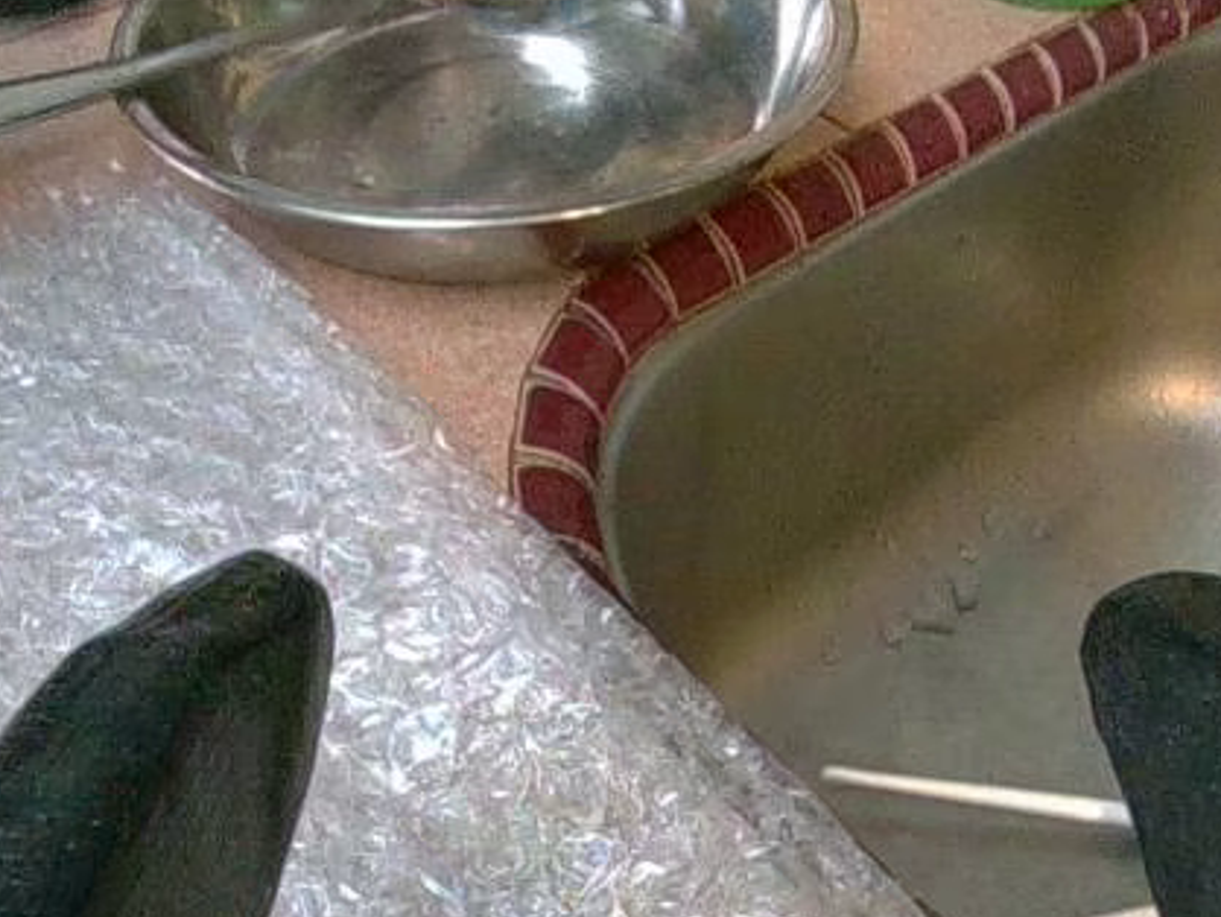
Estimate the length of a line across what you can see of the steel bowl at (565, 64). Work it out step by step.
Real span ≈ 15.1 cm
Edge pixels: (131, 117), (853, 29)
Span in pixels = √((853 − 131)² + (117 − 29)²) = 727 px
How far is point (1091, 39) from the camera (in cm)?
31.0
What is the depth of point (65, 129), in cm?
28.2
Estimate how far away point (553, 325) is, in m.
0.236
